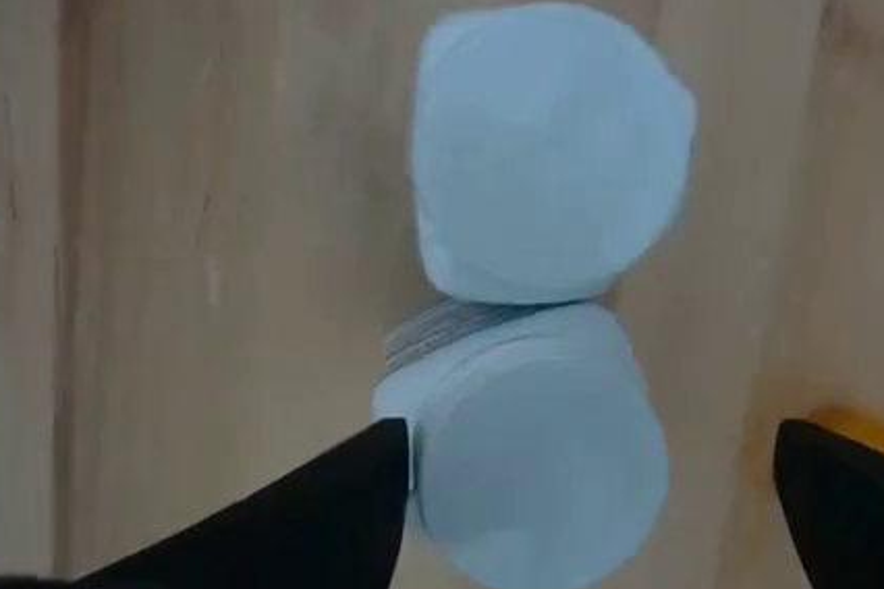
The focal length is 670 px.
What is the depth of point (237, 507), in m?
0.074
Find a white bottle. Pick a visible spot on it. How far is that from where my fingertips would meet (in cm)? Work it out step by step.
Where the fingertips would meet: pixel (602, 455), depth ~ 11.0 cm
White bottle: pixel (557, 110), depth ~ 9.1 cm
Forward = object depth - fingertip depth = 9.1 - 11.0 = -1.9 cm
Right of the fingertips ~ -0.8 cm
Down from the fingertips ~ -5.0 cm
Total distance = sqrt(forward**2 + right**2 + down**2) = sqrt((-1.9)**2 + (-0.8)**2 + (-5.0)**2) = 5.4 cm
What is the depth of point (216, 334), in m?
0.168
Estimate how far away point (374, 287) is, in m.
0.173
